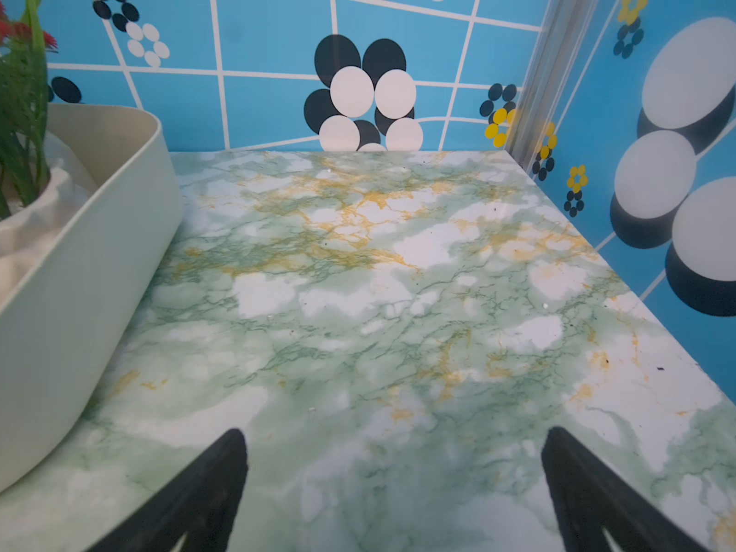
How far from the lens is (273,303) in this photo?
0.762ft

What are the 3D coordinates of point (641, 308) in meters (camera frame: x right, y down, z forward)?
(0.230, 0.026, 0.246)

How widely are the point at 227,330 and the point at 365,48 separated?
34.2 centimetres

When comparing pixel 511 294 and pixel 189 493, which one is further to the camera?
pixel 511 294

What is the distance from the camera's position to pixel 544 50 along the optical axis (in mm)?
385

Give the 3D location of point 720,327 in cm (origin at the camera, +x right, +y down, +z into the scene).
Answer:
(29.8, 4.1, 24.2)

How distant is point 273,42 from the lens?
0.354 meters

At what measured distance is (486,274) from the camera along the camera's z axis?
0.265 meters

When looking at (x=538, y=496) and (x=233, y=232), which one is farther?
(x=233, y=232)

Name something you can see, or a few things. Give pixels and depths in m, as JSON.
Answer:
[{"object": "box wall", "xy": [37, 343], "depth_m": 0.138}]

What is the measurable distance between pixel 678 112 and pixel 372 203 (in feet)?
0.967

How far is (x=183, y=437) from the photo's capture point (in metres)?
0.170

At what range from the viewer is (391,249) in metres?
0.280

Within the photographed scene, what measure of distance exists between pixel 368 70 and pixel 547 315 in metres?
0.339

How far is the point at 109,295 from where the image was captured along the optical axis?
0.179 m

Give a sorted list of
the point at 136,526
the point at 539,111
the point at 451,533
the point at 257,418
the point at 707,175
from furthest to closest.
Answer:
the point at 539,111
the point at 707,175
the point at 257,418
the point at 451,533
the point at 136,526

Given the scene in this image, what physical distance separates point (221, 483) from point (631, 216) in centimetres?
41.1

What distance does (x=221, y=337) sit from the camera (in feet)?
0.691
